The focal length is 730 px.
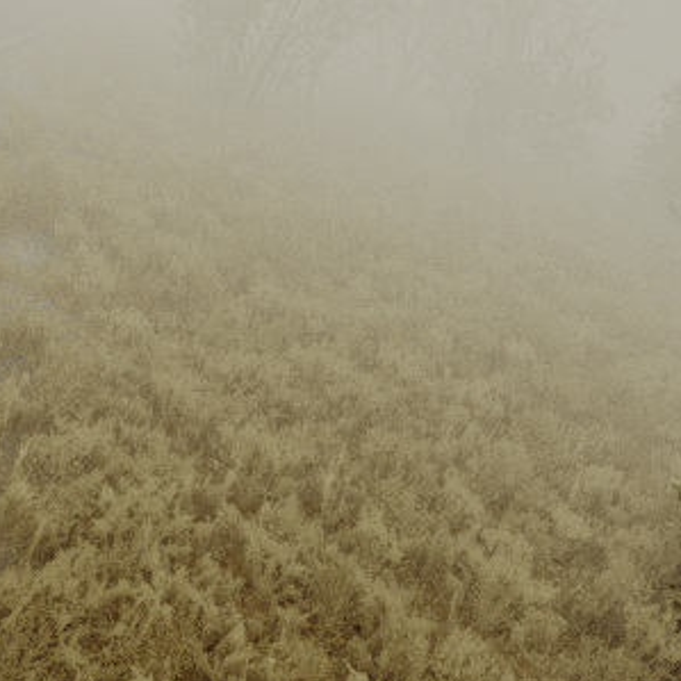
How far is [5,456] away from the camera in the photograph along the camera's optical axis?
4.90 m

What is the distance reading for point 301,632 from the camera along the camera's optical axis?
4589 mm

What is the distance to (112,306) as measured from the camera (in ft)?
23.6

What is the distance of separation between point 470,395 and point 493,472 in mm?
1348

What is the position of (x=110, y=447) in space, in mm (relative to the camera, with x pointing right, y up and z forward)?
(-1641, -761, 4996)

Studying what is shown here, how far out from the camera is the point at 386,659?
430 centimetres

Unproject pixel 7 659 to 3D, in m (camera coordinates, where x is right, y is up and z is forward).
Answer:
(-1.76, -1.68, 3.63)

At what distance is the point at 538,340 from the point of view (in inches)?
401

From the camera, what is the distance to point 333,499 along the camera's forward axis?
553 centimetres

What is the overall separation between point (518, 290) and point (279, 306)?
5.73m

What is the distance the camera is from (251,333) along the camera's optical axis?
769 centimetres

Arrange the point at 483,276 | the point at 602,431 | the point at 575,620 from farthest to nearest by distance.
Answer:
1. the point at 483,276
2. the point at 602,431
3. the point at 575,620

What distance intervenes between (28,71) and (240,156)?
7.11 metres

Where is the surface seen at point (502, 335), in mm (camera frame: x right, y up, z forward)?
(2177, 58, 10485)

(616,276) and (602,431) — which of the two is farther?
(616,276)

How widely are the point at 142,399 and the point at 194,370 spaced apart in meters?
1.25

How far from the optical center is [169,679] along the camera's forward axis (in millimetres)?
3936

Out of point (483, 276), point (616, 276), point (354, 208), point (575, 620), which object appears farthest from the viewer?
point (616, 276)

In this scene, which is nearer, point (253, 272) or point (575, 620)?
point (575, 620)

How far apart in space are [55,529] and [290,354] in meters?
3.07

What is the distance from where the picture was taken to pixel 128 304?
7799 millimetres

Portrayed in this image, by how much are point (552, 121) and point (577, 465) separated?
22732mm

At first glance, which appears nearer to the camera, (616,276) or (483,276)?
(483,276)
